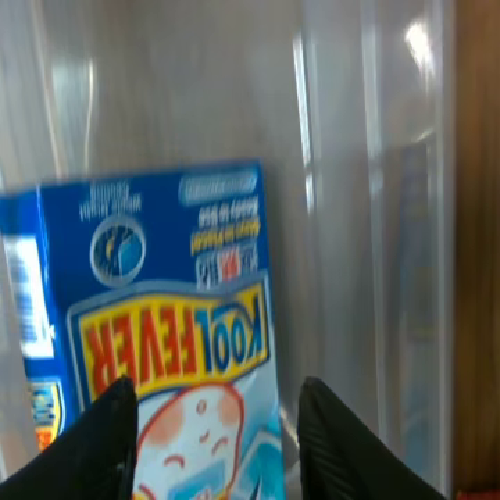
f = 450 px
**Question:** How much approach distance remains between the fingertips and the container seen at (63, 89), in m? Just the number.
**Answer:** 0.138

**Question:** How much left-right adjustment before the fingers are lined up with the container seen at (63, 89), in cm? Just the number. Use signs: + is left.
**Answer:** 7.0

